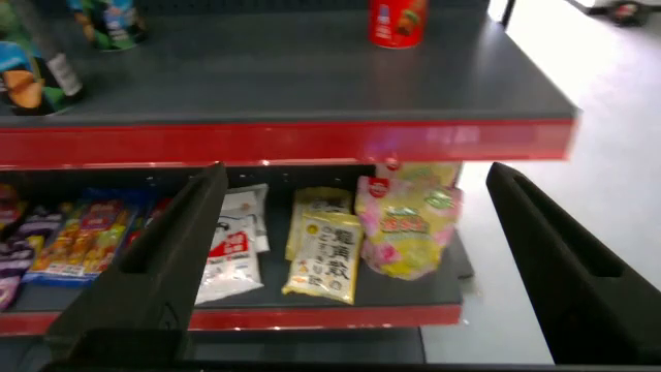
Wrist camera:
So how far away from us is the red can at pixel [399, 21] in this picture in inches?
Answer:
15.5
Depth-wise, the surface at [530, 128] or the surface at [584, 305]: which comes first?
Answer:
surface at [584, 305]
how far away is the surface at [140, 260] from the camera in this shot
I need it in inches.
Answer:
3.2
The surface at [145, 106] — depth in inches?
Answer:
13.2
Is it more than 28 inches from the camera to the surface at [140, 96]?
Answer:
No
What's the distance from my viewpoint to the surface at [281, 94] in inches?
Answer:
13.6
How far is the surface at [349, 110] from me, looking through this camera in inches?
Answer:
12.6
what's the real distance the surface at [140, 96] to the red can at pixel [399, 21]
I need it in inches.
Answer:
11.6
